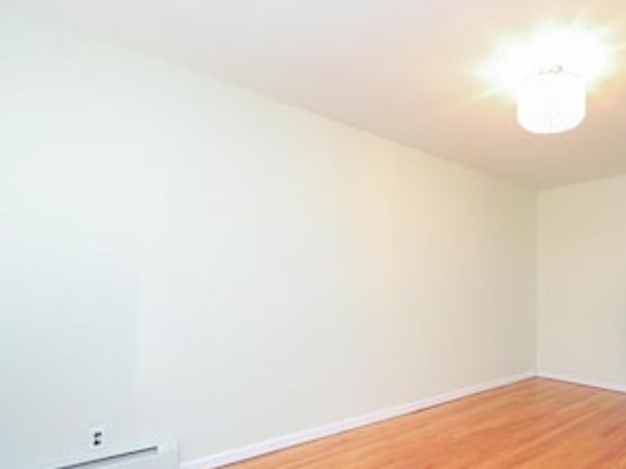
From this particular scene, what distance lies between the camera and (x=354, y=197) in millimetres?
3854

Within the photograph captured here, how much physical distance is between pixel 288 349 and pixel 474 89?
2288mm

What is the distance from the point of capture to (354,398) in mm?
3643

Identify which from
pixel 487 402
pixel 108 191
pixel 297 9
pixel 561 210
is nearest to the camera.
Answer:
pixel 297 9

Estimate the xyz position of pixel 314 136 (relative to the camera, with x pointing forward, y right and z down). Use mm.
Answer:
(3689, 94, -723)

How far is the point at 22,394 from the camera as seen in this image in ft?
8.49

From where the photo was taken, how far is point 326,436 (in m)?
3.43

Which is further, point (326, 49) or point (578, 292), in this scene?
point (578, 292)

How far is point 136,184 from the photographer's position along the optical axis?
2993mm

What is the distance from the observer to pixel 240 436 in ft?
10.2

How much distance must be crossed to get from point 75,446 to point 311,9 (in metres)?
2.63

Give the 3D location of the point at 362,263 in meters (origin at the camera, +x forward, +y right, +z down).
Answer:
(3.83, 0.49, 0.28)

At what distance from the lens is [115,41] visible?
3035 mm

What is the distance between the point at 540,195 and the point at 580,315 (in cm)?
166

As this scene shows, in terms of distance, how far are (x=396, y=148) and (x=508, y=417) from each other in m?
2.70

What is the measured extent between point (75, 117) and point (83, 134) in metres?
0.09

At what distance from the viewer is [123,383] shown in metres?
2.82

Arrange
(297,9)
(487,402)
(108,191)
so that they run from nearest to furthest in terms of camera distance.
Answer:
(297,9) < (108,191) < (487,402)

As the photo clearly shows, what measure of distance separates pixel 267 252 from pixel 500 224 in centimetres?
302

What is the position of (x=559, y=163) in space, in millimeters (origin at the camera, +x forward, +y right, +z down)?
(4352, 2651, -742)

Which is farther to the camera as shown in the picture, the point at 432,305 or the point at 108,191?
the point at 432,305

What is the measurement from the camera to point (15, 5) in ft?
9.21

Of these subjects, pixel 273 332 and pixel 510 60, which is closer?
pixel 510 60
